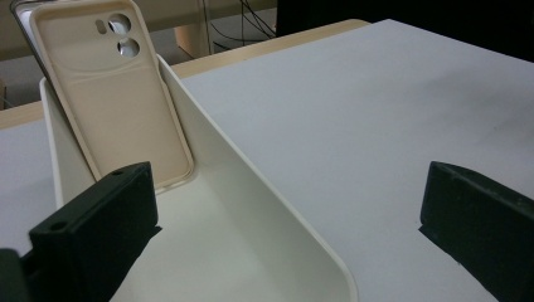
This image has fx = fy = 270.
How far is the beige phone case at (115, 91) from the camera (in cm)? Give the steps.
Actual span ≈ 8.3 cm
Endpoints: (65, 109), (158, 76)
Span in the image = √((158 - 65)² + (109 - 76)²) = 99 px
Distance = focal length × actual span / span in the image = 270 × 8.3 / 99 = 22.6 cm
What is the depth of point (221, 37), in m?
2.205
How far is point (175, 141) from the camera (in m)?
0.268
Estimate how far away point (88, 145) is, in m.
0.240
